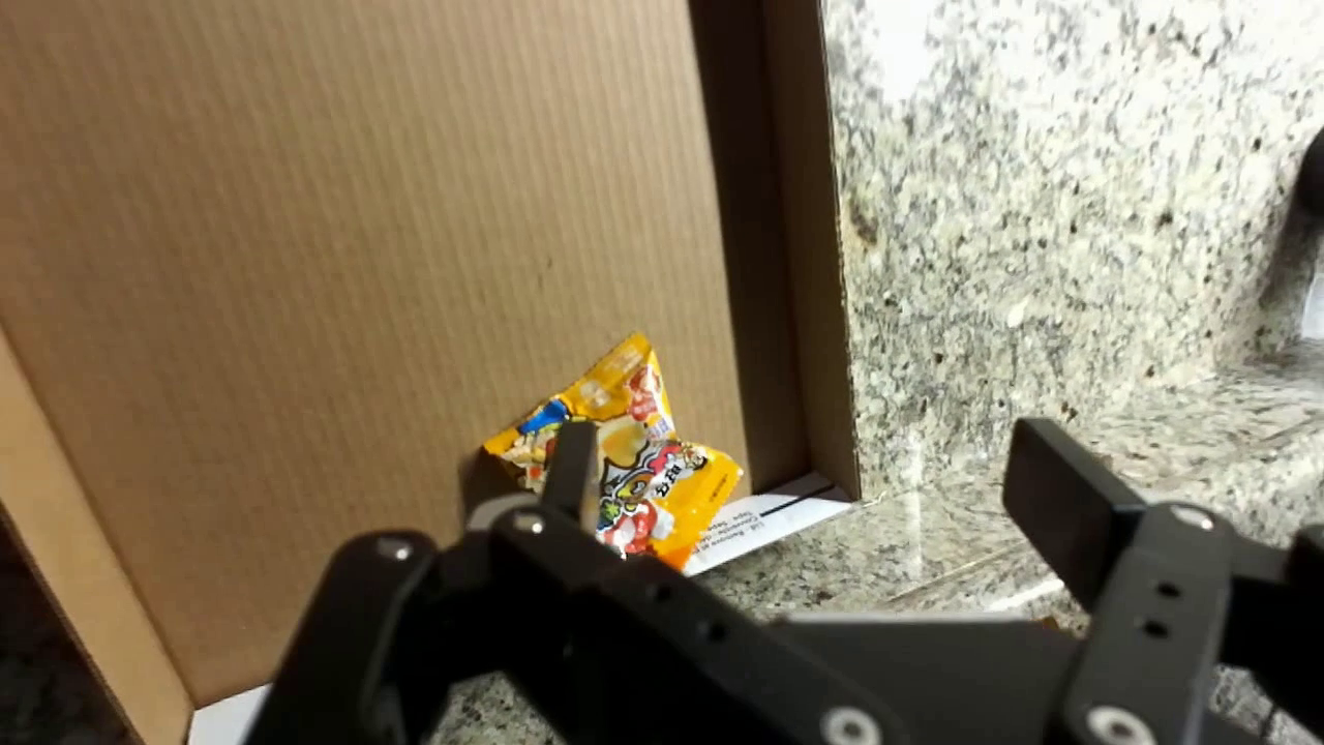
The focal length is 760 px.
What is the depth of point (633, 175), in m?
0.34
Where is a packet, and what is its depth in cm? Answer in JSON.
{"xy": [668, 479], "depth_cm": 34.2}
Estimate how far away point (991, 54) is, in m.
0.40
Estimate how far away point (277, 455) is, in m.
0.31
